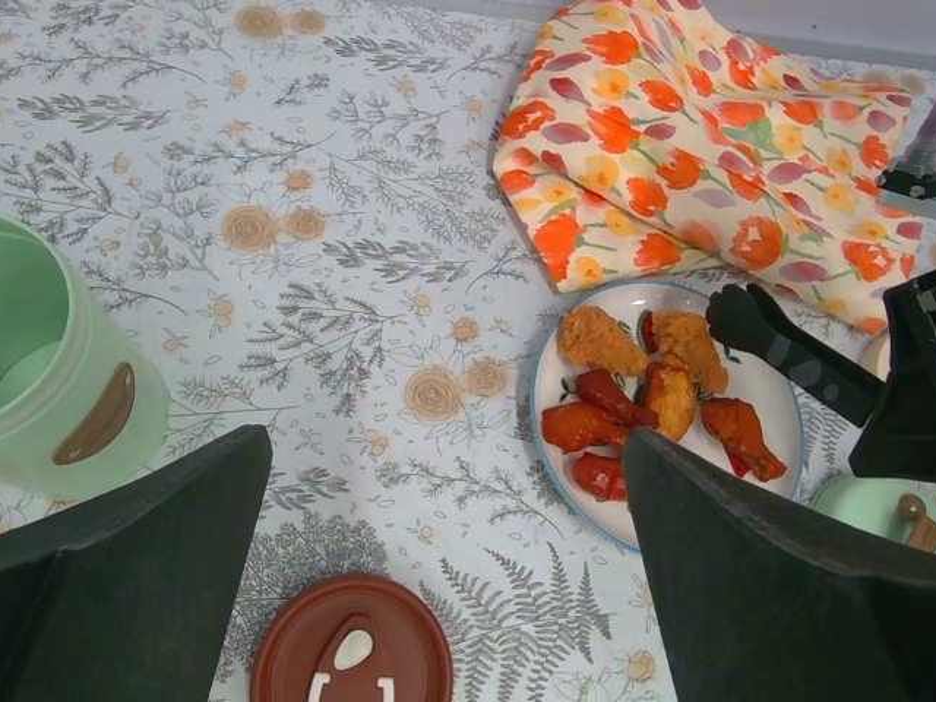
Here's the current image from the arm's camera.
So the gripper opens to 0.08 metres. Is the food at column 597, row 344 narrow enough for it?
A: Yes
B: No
A

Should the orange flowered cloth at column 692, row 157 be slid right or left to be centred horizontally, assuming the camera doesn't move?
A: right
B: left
B

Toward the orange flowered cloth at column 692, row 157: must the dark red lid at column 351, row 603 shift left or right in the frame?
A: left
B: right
B

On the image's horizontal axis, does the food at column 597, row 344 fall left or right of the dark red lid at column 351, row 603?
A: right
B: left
A

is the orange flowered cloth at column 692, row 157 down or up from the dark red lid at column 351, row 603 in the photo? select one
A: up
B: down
A

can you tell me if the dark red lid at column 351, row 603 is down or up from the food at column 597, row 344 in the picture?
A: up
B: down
B

